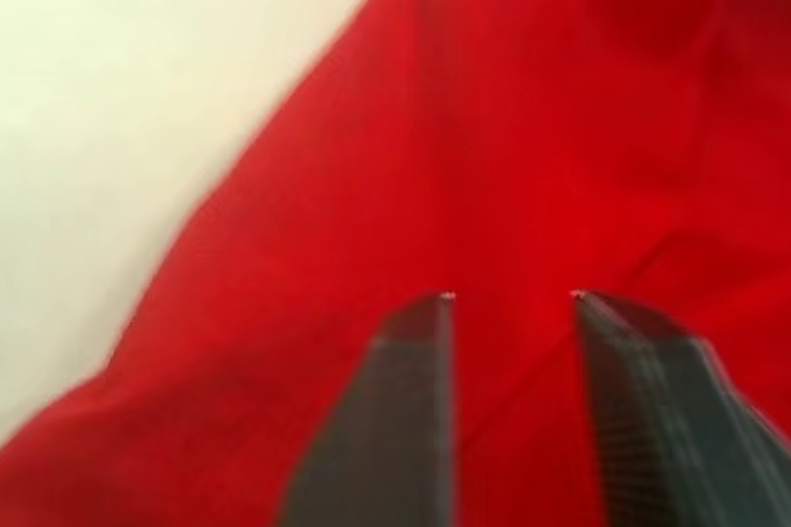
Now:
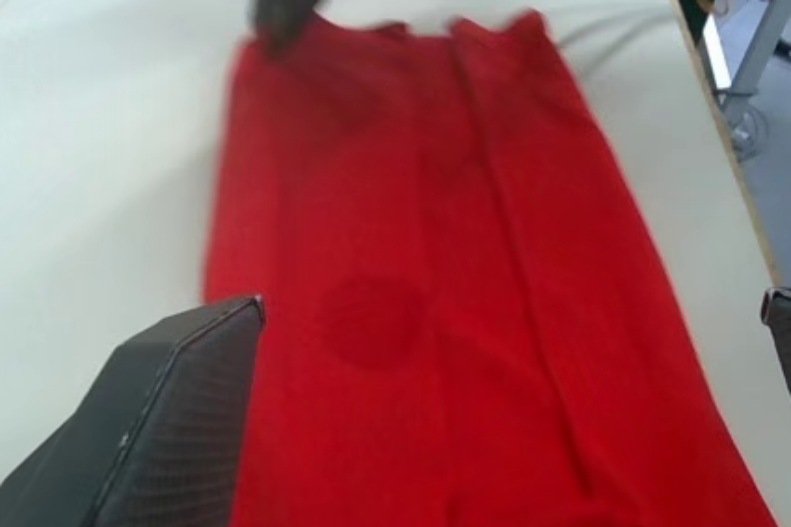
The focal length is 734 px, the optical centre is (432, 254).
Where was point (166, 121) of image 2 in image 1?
out of view
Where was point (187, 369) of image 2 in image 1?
on the gripper
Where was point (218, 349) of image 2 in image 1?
on the gripper
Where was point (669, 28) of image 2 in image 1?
out of view
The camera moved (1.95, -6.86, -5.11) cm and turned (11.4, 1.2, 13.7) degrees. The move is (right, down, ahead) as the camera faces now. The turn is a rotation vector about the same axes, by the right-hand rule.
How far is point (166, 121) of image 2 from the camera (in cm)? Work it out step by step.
Match in image 1: out of view, so can't triangulate
Depth ≈ 31.0 cm
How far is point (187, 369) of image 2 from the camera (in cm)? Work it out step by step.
Match in image 1: it moves with the camera, so can't triangulate
Depth ≈ 7.3 cm
